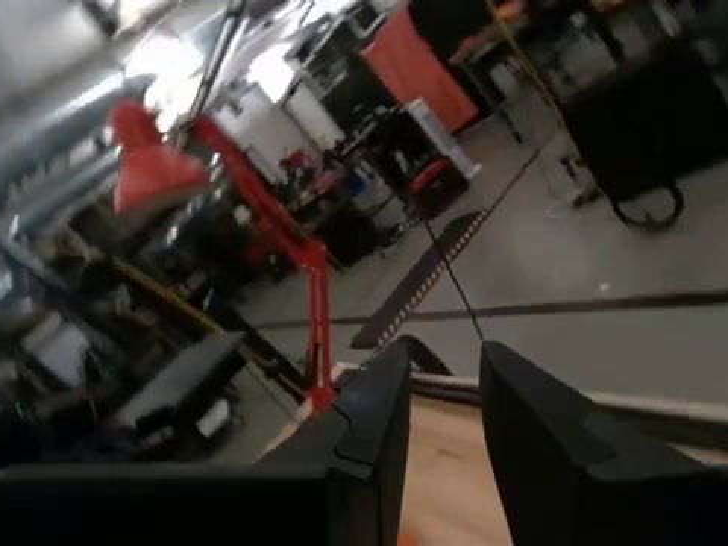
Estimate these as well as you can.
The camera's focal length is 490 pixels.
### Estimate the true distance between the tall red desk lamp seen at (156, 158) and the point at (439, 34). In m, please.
Around 4.68 metres

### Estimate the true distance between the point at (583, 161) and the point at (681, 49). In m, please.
Around 0.58 metres

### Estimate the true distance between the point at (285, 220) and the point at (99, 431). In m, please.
Around 0.34 metres

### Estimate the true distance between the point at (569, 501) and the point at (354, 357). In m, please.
Around 3.20 metres

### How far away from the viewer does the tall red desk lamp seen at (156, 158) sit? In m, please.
Around 0.61 metres

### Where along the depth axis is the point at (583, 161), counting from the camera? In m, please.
Around 2.23 metres

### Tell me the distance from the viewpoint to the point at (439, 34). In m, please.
Around 4.65 metres

